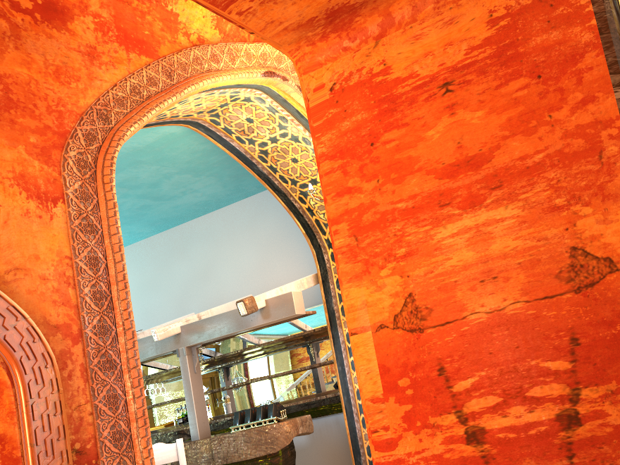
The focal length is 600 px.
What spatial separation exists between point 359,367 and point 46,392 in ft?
6.85

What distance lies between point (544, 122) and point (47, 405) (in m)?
2.92

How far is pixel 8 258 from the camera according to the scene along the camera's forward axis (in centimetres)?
364

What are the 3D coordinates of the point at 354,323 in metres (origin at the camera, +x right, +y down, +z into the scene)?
(0.15, 0.32, 2.13)

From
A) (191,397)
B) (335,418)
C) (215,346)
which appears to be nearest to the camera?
(191,397)

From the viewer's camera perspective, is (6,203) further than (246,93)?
No

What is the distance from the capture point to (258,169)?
7.20 metres

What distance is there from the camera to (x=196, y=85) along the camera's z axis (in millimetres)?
5062

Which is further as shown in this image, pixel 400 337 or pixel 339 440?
pixel 339 440

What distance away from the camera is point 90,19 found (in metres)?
4.57

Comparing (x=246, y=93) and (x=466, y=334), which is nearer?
(x=466, y=334)

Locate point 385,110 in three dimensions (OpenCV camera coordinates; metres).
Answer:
(0.25, -0.42, 2.13)

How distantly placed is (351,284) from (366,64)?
0.78m

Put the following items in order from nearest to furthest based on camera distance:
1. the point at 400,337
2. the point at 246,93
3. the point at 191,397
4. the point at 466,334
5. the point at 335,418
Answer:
the point at 466,334 → the point at 400,337 → the point at 246,93 → the point at 191,397 → the point at 335,418

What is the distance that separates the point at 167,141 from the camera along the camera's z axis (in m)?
7.14

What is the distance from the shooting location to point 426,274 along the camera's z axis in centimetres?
197

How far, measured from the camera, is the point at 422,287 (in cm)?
197

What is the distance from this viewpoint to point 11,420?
3.40 meters

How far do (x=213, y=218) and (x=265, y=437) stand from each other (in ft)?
13.2

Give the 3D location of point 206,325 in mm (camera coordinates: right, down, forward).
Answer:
(-1150, 1097, 7430)

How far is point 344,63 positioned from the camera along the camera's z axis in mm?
2253

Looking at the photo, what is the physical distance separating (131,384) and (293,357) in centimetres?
476

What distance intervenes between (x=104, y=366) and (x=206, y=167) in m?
4.46
